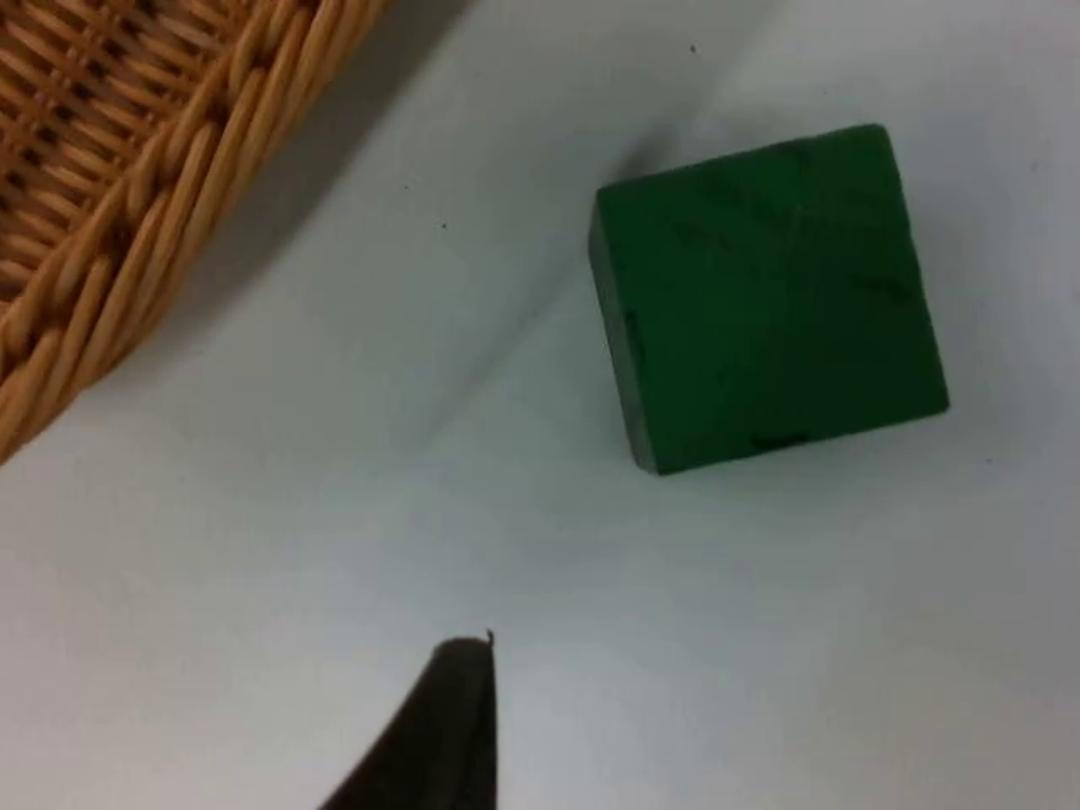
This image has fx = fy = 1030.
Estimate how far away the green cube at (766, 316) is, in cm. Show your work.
Actual size ≈ 4.8 cm
Edge pixels: (731, 157), (794, 443)
Size in pixels = √((794 − 731)² + (443 − 157)²) = 293 px
Depth = focal length × actual size / size in pixels = 1030 × 4.8 / 293 = 16.9 cm
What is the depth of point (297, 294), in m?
0.218
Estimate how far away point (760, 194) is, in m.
0.168
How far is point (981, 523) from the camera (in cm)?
21.6
